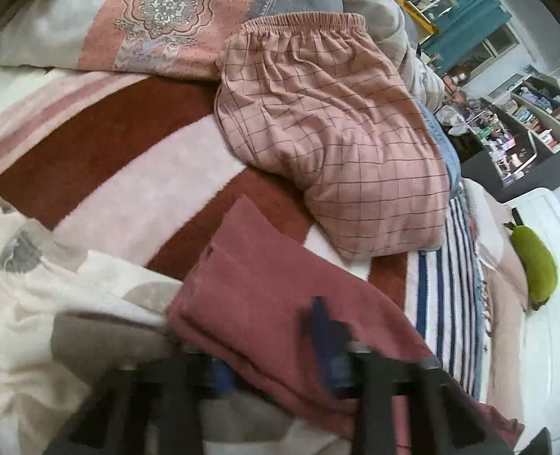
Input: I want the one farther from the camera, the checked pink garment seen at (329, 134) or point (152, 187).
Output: checked pink garment seen at (329, 134)
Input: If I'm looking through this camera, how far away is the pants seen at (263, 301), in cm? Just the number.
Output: 10.8
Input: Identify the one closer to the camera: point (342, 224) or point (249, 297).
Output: point (249, 297)
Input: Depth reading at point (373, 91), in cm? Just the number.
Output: 18.1
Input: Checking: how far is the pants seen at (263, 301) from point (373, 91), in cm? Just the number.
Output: 19.9
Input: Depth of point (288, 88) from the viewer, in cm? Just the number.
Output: 18.0
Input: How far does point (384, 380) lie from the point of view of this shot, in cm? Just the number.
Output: 5.9
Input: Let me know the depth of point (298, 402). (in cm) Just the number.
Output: 8.5
